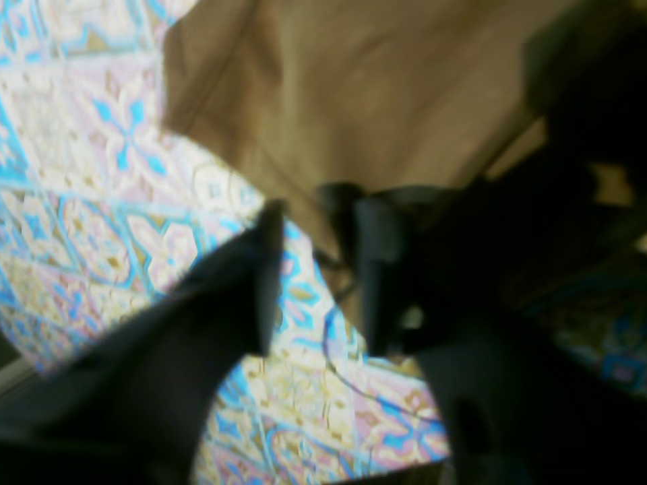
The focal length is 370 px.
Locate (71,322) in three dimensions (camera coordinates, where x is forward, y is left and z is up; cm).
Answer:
(42.4, 28.7, -9.1)

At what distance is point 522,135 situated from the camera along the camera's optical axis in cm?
12.2

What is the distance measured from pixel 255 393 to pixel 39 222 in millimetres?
260

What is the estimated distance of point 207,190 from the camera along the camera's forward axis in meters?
0.224

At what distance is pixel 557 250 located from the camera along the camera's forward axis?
0.423 ft

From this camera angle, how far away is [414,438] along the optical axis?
23.5cm

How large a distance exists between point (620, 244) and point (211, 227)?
0.209 meters

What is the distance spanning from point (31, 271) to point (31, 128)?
204 mm

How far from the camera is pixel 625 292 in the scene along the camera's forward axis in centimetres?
13.9

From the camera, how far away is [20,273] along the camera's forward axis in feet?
1.413

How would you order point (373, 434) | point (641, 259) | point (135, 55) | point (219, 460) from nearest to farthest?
point (641, 259), point (135, 55), point (373, 434), point (219, 460)

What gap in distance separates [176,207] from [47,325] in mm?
357

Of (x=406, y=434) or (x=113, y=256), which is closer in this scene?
(x=406, y=434)

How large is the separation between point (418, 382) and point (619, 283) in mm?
115

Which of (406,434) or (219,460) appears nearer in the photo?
(406,434)

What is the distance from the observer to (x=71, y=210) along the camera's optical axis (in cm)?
31.2

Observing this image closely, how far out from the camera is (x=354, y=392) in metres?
0.243

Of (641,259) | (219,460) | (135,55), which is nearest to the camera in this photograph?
(641,259)

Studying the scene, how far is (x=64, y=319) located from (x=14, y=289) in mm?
97

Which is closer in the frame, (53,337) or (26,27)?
(26,27)

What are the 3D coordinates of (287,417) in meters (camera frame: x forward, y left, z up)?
(0.296, 0.029, -0.142)

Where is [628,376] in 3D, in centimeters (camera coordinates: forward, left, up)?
(15.1, -13.0, -5.7)

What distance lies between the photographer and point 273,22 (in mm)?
149
